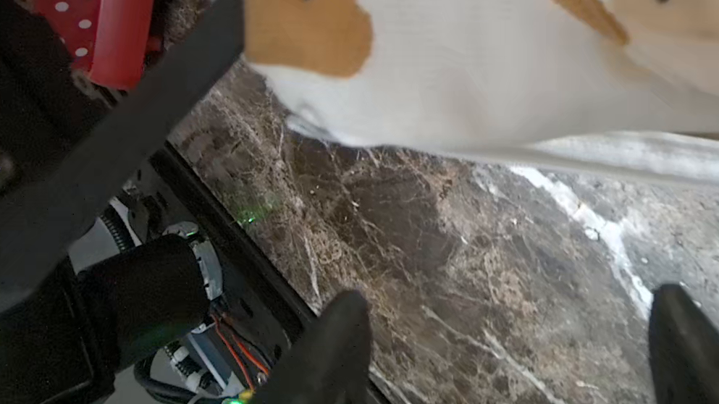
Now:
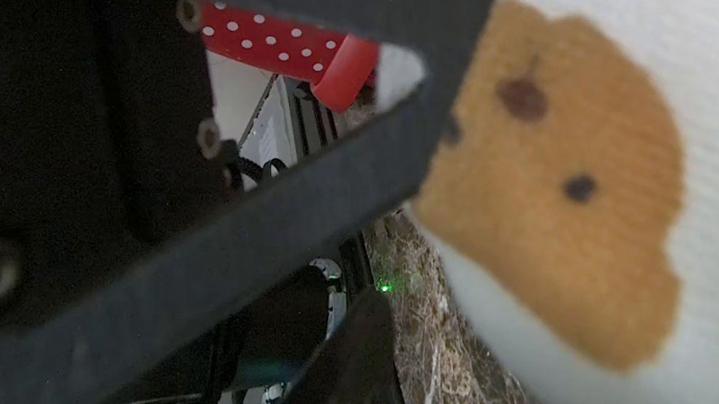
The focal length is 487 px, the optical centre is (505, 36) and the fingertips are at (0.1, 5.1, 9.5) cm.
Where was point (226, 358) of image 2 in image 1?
[107, 349]
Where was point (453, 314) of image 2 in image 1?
[309, 203]
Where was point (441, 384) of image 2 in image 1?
[318, 260]
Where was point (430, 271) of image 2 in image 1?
[278, 184]
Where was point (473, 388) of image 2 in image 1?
[343, 248]
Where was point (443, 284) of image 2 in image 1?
[293, 188]
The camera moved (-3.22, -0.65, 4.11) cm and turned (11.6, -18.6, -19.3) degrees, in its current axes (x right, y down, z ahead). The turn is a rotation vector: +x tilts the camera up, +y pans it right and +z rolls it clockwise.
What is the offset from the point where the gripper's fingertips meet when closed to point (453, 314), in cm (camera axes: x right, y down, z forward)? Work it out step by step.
In image 1: (309, 203)
Lens distortion: small, but non-square pixels can throw off triangulation
Depth by eye ~ 25.5 cm
Right of the camera ~ -2.7 cm
Down from the camera ~ 13.6 cm
Offset = (right, down, depth) - fingertips = (-2.7, 13.6, 25.5) - (0.1, 5.1, 9.5) = (-2.8, 8.5, 16.0) cm
If I closed now, would that point be between the fingertips? no
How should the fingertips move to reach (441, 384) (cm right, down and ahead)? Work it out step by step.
In image 1: (318, 260)
Lens distortion: small, but non-square pixels can throw off triangulation
Depth by eye ~ 24.9 cm
Right of the camera ~ -3.3 cm
Down from the camera ~ 16.6 cm
Offset = (right, down, depth) - fingertips = (-3.3, 16.6, 24.9) - (0.1, 5.1, 9.5) = (-3.4, 11.5, 15.4) cm
If I closed now, would that point be between the fingertips? no
